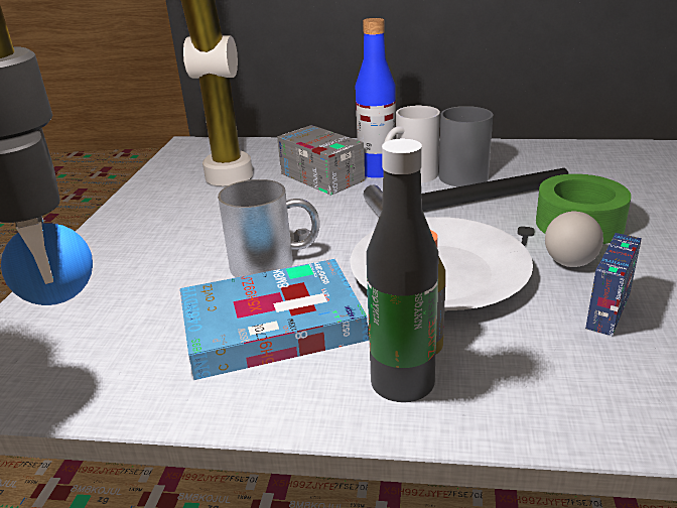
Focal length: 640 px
Judging from the image, how far is the ball at column 573, row 239 from the mug at column 464, row 145? A rough figure will do.
=> That's roughly 27 centimetres.
At what distance from the camera does point column 485, row 485 appear? A rough figure will do.
=> I'd say 52 centimetres.
Please tell me the depth of point column 422, row 116 as seen from the camera. A rough figure will do.
=> About 99 centimetres.
